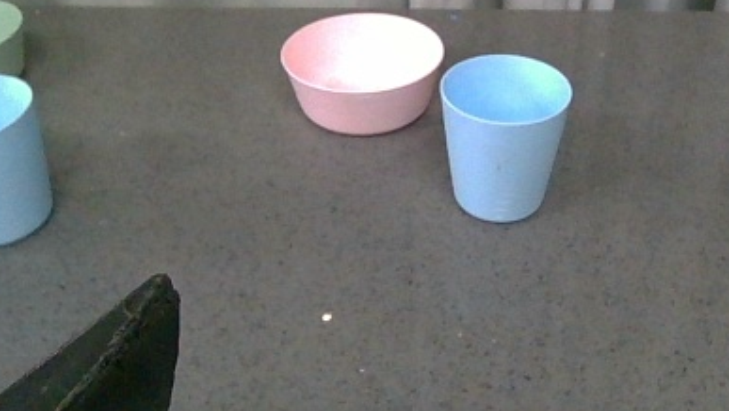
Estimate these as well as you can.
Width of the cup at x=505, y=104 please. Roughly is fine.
approximately 7 centimeters

